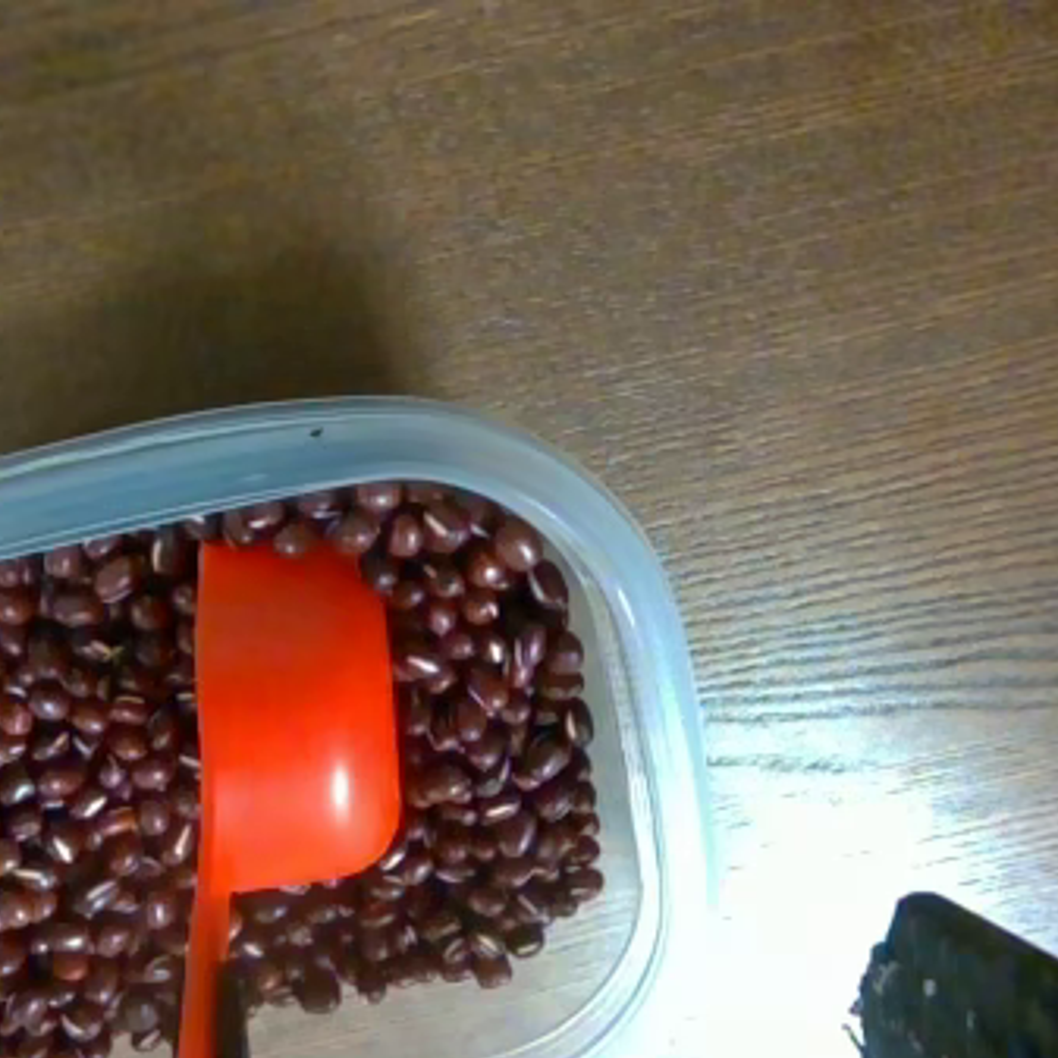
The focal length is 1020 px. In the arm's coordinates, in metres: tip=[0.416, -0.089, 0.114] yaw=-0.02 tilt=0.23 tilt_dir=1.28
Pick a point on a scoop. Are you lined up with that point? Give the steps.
Scoop: pixel (296, 723)
Going straight down, the gripper lands at: (373, 718)
Offset right in the picture ~ -0.011 m
Offset up in the picture ~ 0.001 m
Picture right, in the arm's axes = (cos(yaw), sin(yaw)) = (cos(-0.02), sin(-0.02)) = (1.000, -0.020)
Picture up, in the arm's axes = (-sin(yaw), cos(yaw)) = (0.020, 1.000)
Move = offset right * picture right + offset up * picture up = -0.011 * (1.000, -0.020) + 0.001 * (0.020, 1.000) = (-0.011, 0.001) m
New position = tip + move = (0.416, -0.089) + (-0.011, 0.001) = (0.405, -0.088) m
Length of the move = sqrt((-0.011)**2 + 0.001**2) = 0.011 m
Lined up (within 0.02 m)? 0.011 < 0.02, so yes
